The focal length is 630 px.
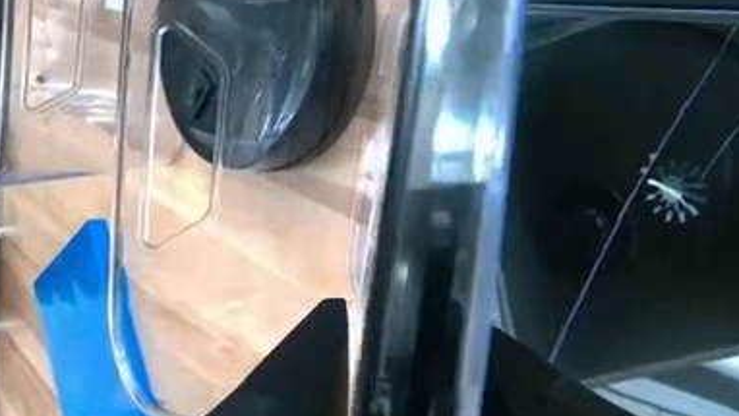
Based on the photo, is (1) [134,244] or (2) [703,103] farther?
(1) [134,244]

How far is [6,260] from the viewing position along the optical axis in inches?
23.38

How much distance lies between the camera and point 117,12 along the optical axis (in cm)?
41.6

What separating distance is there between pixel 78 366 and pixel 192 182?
0.211 metres

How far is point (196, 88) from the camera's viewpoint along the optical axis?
29.8 centimetres

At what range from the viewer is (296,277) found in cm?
30.5

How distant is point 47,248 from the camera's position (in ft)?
1.716

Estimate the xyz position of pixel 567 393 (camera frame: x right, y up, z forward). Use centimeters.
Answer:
(2.2, -2.1, 7.1)

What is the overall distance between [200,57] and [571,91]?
17.6 cm

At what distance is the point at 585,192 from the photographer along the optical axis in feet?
0.651

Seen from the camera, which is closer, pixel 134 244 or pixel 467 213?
pixel 467 213

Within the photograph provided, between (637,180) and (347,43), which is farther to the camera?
(347,43)

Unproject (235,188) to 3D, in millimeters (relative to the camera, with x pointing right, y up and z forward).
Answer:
(-73, 10, 335)

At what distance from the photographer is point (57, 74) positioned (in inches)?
19.32

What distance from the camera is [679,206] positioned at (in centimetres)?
18.4

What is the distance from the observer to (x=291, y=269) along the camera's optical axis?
0.308 metres

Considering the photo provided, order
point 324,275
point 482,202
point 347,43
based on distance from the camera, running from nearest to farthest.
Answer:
point 482,202 → point 347,43 → point 324,275

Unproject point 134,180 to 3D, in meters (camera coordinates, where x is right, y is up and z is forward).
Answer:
(-0.159, 0.018, 0.411)

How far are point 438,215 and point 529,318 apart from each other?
0.151m

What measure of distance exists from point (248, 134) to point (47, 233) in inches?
13.27

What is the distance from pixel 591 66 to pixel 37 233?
0.501 metres

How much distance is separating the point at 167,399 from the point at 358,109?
0.246 m

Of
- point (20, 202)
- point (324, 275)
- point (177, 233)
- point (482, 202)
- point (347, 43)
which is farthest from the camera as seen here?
point (20, 202)
